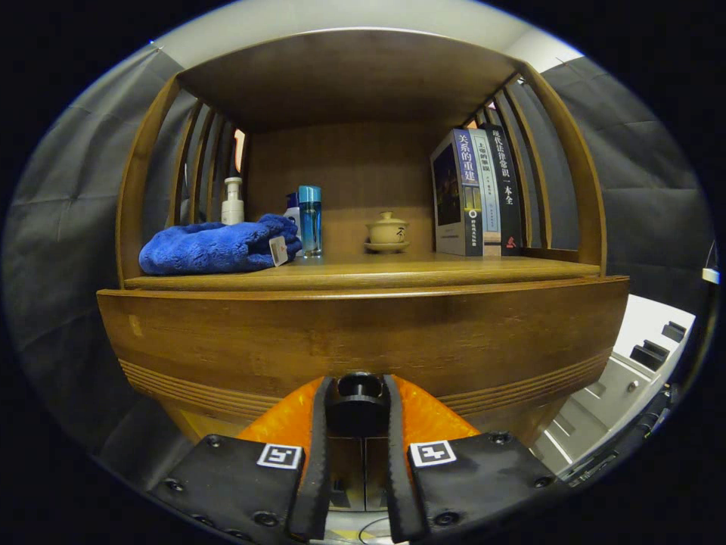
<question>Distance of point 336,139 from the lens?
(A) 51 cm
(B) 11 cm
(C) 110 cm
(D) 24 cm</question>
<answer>(A) 51 cm</answer>
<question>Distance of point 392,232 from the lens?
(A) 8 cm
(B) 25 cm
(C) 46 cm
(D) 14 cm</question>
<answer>(C) 46 cm</answer>
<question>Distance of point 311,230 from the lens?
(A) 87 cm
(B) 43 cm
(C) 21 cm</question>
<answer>(B) 43 cm</answer>
